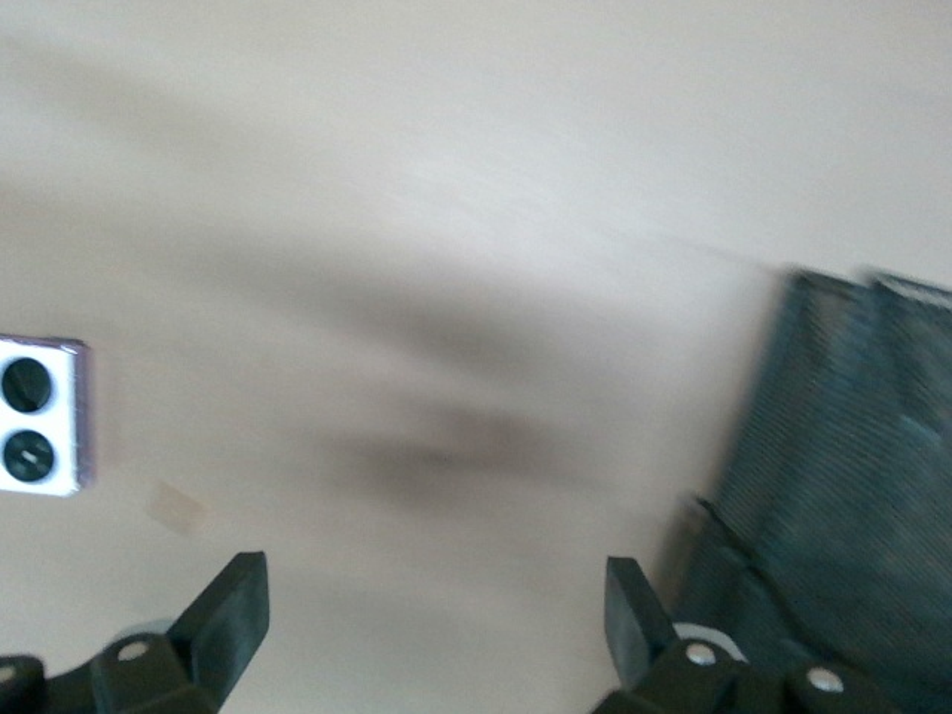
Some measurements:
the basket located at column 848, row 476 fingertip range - 6.1 inches.
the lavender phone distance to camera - 12.3 inches.
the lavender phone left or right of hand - Left.
